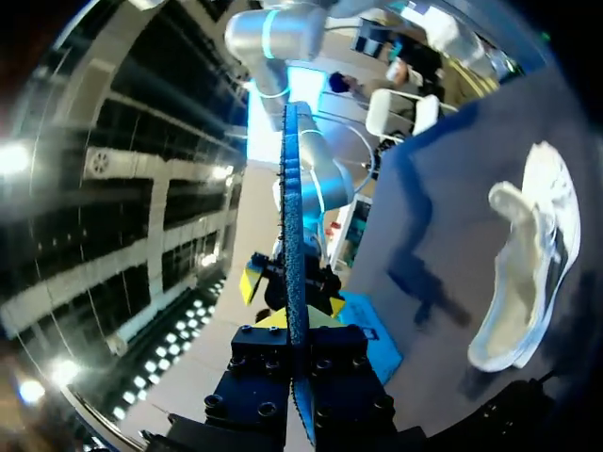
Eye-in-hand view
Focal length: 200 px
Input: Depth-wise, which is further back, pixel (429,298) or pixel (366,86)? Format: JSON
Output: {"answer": "pixel (366,86)"}
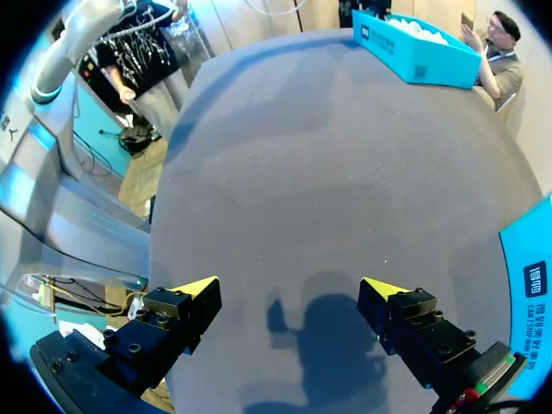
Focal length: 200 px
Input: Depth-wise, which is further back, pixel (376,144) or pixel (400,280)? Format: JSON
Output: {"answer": "pixel (376,144)"}
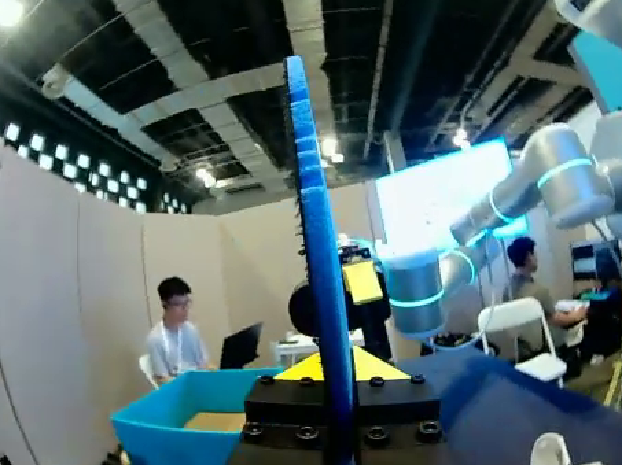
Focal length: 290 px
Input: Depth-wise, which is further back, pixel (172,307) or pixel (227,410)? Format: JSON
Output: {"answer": "pixel (172,307)"}
